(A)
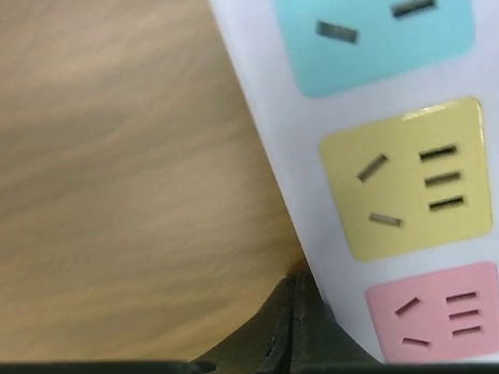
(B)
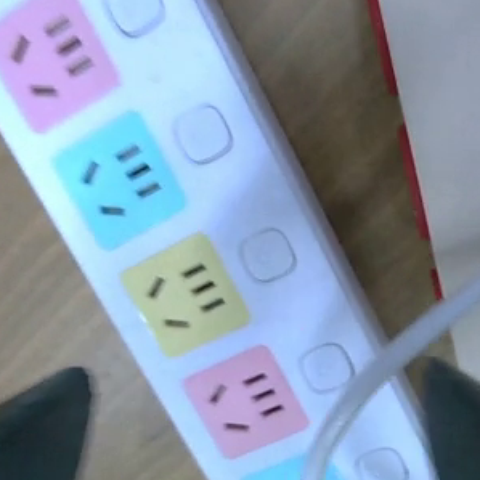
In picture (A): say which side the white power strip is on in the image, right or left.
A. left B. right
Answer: B.
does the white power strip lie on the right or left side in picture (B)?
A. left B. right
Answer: A.
